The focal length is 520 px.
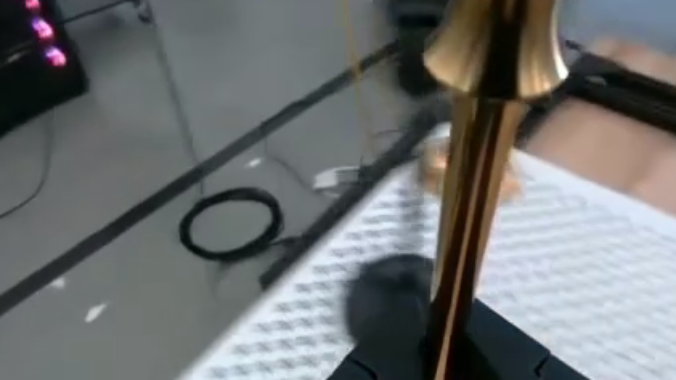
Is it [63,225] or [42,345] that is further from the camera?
[63,225]

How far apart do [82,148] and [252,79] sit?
70.4 cm

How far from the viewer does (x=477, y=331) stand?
3.20 inches

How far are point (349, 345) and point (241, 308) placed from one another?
47.44 inches

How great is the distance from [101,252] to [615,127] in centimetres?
145.0

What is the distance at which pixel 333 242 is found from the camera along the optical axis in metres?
0.310

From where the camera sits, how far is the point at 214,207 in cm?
168.8

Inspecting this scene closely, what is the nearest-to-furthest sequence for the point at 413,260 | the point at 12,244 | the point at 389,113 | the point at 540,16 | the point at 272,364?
the point at 540,16 < the point at 272,364 < the point at 413,260 < the point at 12,244 < the point at 389,113

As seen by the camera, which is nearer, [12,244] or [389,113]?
[12,244]

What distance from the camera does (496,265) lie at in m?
0.292

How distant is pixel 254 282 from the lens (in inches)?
57.84

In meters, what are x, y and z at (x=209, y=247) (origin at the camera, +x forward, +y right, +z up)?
(1.564, -0.377, -0.173)

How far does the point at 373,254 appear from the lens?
0.992 feet

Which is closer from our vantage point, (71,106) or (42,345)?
(42,345)

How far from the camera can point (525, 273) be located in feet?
0.940

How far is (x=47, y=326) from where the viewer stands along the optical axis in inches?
55.60

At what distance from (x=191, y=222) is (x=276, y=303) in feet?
4.687

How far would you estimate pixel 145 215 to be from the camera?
168.6cm

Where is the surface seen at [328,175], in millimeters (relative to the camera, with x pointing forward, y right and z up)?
(1778, -30, 47)

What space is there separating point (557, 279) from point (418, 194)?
3.98 inches

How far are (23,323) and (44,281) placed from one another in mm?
137

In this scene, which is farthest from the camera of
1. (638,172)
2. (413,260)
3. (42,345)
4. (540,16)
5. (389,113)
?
(389,113)

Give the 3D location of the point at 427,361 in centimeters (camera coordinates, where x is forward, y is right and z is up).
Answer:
(8.7, 1.5, -2.9)
